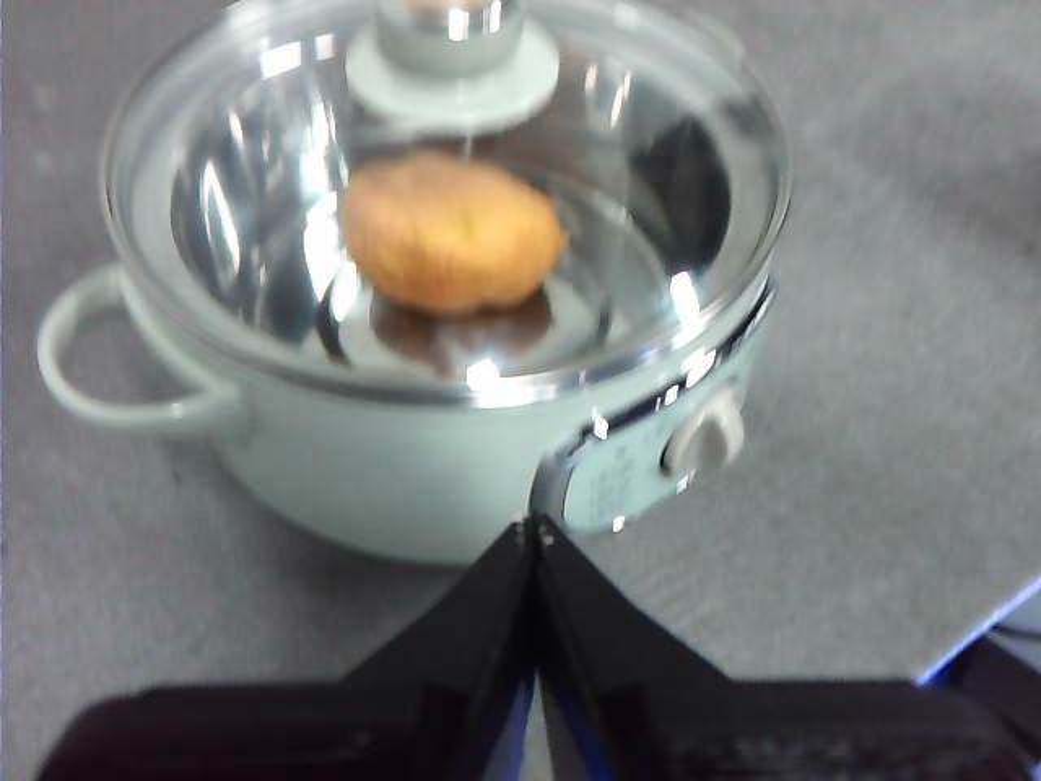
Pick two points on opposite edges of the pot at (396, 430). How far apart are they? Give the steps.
Real size ~ 21.5 cm
Opposite edges: (106, 215), (763, 319)
Size in pixels = sqrt((763 - 106)**2 + (319 - 215)**2) = 665 px
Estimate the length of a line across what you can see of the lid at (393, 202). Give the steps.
Real size ~ 22.1 cm
Opposite edges: (108, 202), (786, 202)
Size in pixels = 786 - 108 = 678 px
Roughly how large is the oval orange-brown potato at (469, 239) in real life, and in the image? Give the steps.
Real size ~ 9.0 cm
Opposite edges: (345, 212), (555, 259)
Size in pixels = sqrt((555 - 345)**2 + (259 - 212)**2) = 215 px
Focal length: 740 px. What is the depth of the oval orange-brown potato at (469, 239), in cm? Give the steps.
Depth = focal length * real size / size in pixels = 740 * 9.0 / 215 = 31.0 cm
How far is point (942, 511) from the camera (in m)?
0.333
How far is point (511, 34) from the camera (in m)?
0.220
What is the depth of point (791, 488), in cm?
33.9
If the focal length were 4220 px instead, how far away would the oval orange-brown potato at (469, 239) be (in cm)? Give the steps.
Depth = focal length * real size / size in pixels = 4220 * 9.0 / 215 = 176.7 cm
